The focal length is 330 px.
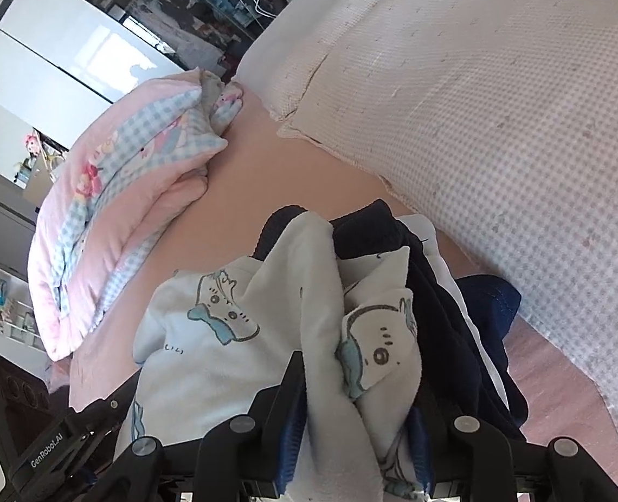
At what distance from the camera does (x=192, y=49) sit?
5.657 ft

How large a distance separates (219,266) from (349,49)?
0.403m

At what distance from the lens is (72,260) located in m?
0.822

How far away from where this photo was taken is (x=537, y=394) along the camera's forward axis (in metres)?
0.159

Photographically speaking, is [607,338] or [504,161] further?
[504,161]

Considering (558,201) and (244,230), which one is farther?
(244,230)

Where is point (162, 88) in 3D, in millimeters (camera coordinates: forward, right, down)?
(691, -362, -389)

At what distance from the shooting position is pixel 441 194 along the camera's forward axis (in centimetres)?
24.2

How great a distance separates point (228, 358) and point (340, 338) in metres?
0.061

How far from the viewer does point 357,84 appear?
0.414 m

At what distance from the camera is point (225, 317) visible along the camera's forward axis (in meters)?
0.147

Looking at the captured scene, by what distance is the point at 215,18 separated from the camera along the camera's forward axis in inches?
64.41

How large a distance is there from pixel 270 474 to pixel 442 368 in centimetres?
7.4

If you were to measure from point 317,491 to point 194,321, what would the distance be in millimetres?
98

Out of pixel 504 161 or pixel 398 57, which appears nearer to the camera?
pixel 504 161

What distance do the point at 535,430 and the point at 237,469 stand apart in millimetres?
189

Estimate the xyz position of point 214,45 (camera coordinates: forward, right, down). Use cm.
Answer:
(175.1, -62.0, -126.4)

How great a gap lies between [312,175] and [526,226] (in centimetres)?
32.8

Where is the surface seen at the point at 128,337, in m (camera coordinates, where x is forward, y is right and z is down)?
(0.742, -0.458, 0.203)

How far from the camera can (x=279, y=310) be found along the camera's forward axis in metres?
0.133

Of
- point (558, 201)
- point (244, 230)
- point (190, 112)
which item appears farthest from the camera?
point (190, 112)

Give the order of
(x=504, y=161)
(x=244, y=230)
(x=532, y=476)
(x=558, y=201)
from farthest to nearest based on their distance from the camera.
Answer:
1. (x=244, y=230)
2. (x=504, y=161)
3. (x=558, y=201)
4. (x=532, y=476)

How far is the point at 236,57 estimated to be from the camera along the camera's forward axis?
181.6cm
